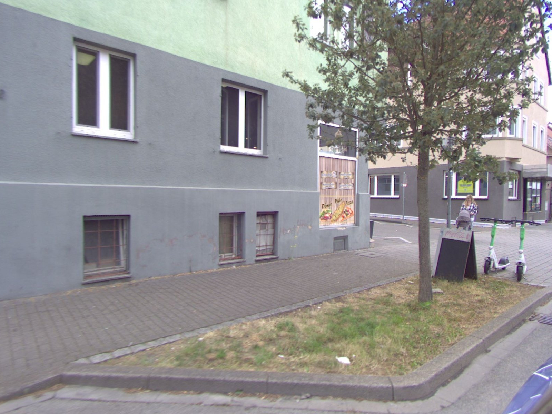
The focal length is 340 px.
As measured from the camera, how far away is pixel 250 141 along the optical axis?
27.4 ft

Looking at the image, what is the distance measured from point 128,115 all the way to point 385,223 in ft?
52.4

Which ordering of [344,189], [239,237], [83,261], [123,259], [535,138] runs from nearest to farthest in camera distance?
[83,261] → [123,259] → [239,237] → [344,189] → [535,138]

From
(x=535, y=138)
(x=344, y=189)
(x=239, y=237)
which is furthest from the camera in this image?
(x=535, y=138)

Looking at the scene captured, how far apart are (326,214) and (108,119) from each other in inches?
227

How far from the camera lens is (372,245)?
10.5m

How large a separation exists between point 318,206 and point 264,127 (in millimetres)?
2413

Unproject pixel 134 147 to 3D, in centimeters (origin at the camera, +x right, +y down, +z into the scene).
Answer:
(-244, -98, 582)

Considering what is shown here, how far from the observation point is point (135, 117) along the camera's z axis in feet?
19.3

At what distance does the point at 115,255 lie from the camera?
19.5 ft

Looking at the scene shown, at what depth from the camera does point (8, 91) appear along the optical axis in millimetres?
4668

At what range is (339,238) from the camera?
9.57m

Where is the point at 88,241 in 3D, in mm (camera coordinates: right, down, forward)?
(-3145, 555, 5683)

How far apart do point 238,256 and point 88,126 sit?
3690 mm

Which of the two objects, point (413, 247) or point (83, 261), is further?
point (413, 247)

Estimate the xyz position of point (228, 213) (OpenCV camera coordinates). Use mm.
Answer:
(-1029, 132, 7373)

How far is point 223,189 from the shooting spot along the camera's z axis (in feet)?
22.8

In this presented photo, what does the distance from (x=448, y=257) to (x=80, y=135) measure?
6.86 metres

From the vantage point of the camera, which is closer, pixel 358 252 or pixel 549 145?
pixel 358 252

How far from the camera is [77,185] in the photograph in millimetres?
5214

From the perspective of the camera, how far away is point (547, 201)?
24795 mm

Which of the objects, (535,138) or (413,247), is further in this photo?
(535,138)

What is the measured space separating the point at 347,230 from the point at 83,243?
6.59 metres
